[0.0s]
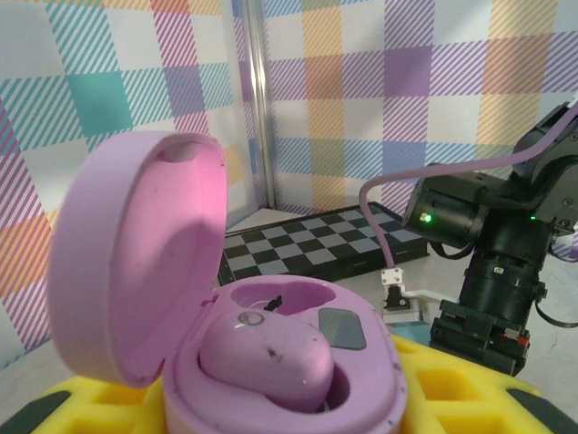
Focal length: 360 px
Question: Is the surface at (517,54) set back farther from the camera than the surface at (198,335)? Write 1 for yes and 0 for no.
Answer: 1

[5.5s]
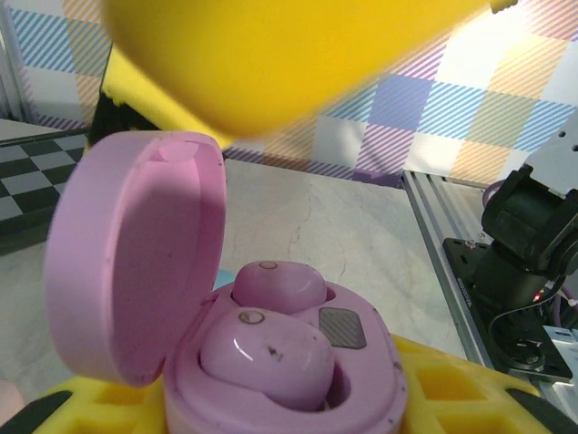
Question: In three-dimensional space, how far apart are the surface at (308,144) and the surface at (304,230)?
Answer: 25 cm.

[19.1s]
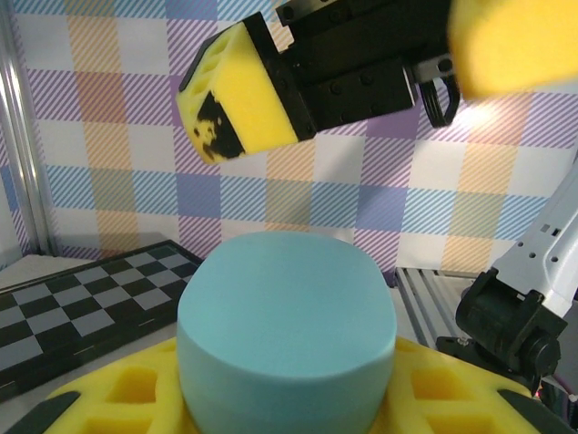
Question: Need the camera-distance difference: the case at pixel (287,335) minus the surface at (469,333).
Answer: -32 cm.

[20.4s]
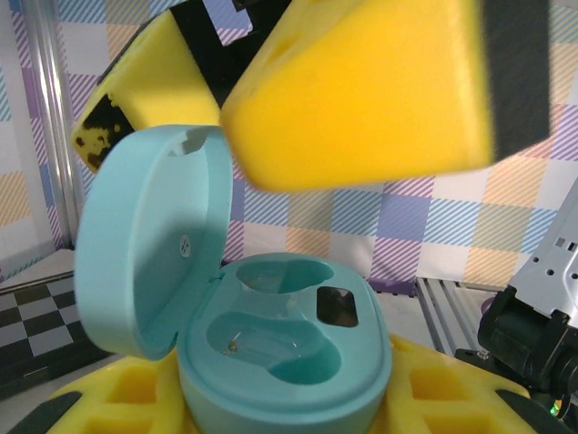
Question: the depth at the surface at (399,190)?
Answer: 66 cm.

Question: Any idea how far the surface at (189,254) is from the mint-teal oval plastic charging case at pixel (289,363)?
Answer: 4 cm.

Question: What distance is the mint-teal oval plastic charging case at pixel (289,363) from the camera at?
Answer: 6 cm.

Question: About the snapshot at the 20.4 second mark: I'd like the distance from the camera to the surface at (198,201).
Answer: 9 cm.

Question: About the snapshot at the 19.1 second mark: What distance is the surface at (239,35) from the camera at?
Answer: 14 cm.

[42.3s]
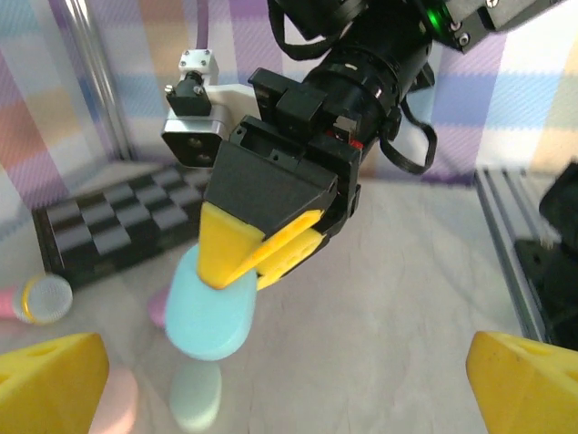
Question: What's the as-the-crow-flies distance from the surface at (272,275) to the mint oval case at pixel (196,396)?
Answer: 16 cm.

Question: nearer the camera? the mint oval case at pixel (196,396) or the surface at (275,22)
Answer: The surface at (275,22).

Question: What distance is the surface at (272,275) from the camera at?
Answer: 21 cm.

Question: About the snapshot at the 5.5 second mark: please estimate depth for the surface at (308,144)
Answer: 66 cm.

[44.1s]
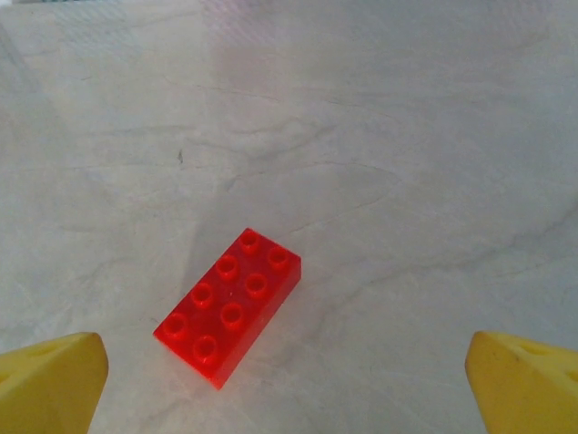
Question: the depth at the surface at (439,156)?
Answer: 23 cm.

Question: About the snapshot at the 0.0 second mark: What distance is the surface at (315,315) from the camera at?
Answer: 8 cm.

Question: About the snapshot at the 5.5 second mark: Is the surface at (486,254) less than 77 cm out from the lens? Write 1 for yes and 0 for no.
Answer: 1

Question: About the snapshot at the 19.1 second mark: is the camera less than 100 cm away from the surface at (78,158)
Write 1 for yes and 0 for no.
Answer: 1

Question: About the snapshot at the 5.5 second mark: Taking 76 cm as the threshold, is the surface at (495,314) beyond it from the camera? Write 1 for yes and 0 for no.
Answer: 0

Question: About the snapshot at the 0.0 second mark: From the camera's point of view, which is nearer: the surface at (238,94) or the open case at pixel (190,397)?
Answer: The open case at pixel (190,397).

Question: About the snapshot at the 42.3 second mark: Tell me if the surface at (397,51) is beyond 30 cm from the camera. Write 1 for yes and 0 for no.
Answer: 0

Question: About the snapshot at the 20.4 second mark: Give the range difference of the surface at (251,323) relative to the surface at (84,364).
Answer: -36 cm.

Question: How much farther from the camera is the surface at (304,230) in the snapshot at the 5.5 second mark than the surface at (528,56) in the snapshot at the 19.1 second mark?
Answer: 40 cm.

